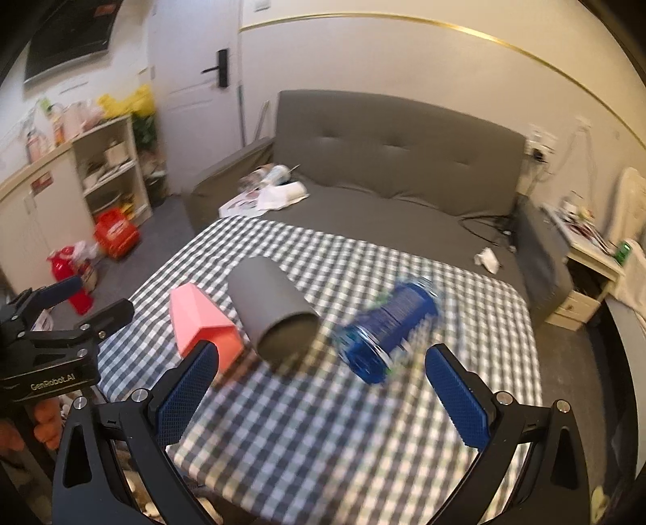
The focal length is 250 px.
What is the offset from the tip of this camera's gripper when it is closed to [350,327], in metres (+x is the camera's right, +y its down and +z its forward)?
(0.023, 0.012, 0.085)

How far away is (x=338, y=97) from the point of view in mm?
887

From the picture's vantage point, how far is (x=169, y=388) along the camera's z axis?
0.066 meters

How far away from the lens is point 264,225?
43.7 cm

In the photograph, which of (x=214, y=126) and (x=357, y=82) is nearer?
(x=357, y=82)

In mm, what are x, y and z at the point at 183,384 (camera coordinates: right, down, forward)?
(-49, 40, 71)

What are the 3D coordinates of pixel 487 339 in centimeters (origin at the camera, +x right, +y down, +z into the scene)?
(21.3, 8.7, 26.4)

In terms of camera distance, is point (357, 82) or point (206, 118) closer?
point (357, 82)

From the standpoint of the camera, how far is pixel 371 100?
0.853 metres

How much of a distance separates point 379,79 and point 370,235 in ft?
2.417

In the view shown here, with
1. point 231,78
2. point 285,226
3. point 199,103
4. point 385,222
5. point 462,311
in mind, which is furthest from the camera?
point 199,103

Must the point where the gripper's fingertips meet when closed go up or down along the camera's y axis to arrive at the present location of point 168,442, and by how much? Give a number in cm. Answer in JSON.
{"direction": "down", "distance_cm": 1.8}

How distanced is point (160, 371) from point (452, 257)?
792 mm

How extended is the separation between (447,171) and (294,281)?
889mm

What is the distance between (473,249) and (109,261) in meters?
1.892

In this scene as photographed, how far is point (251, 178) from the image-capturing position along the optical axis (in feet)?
3.344

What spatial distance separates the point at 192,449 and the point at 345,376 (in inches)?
6.69

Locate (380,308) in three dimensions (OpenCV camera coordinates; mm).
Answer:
(52, 34, 223)

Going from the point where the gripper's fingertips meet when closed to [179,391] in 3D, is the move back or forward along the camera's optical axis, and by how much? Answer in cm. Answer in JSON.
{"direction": "back", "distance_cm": 6.1}

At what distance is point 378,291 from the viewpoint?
0.322 meters

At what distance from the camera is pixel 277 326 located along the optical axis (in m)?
0.235

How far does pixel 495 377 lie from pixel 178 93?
6.608ft

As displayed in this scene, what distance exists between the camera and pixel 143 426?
4.6 centimetres

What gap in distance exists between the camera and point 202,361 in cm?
8.9

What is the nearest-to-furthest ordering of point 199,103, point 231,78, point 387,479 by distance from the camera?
point 387,479 → point 231,78 → point 199,103

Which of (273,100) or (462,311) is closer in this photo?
(462,311)

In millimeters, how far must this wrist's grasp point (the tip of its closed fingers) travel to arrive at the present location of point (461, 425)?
82
